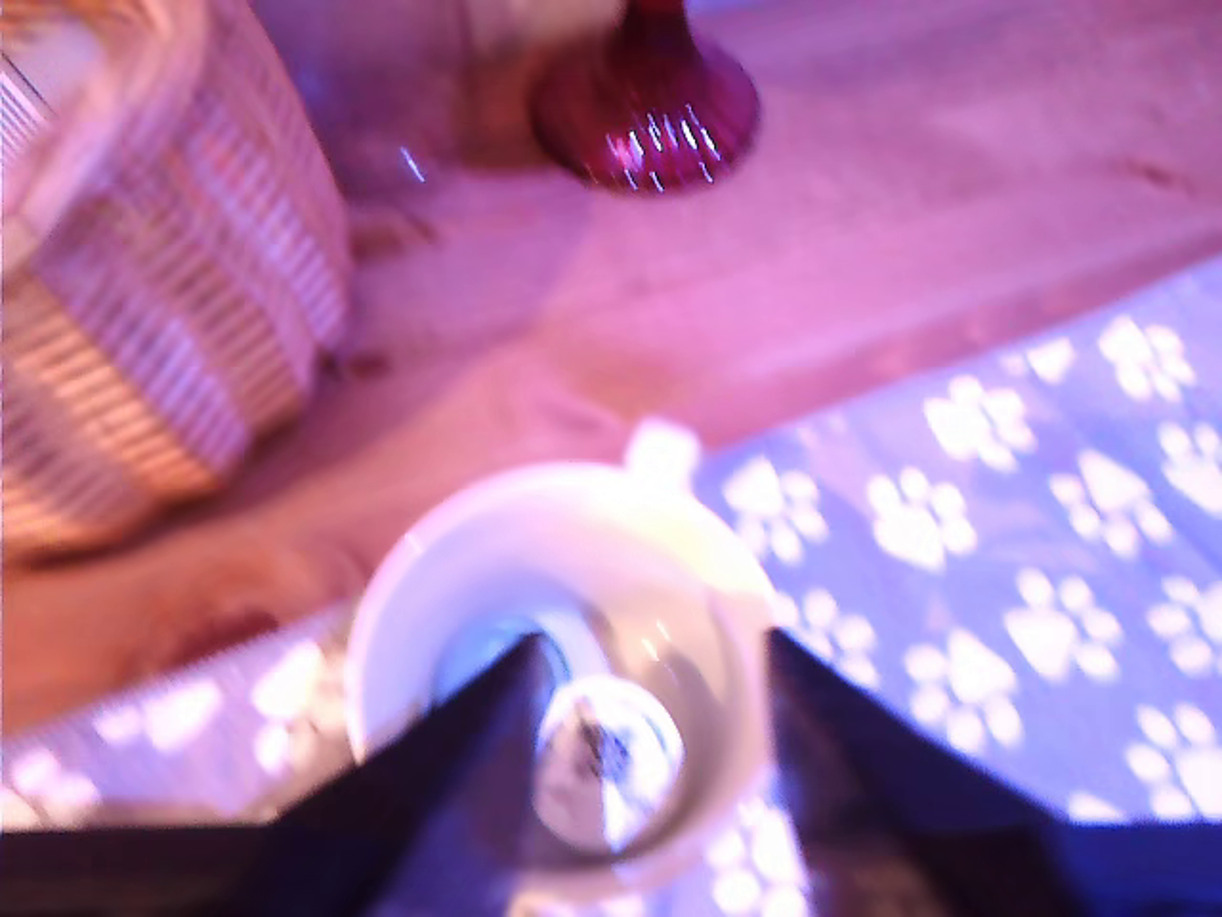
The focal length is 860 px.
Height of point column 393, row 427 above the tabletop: 0 inches
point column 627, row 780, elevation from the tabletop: 2 inches
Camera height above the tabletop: 9 inches
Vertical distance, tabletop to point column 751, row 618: 3 inches
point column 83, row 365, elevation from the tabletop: 3 inches
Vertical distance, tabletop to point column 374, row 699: 3 inches
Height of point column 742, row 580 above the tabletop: 3 inches
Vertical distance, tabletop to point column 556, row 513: 3 inches
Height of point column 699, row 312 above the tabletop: 0 inches
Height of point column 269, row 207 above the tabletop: 3 inches
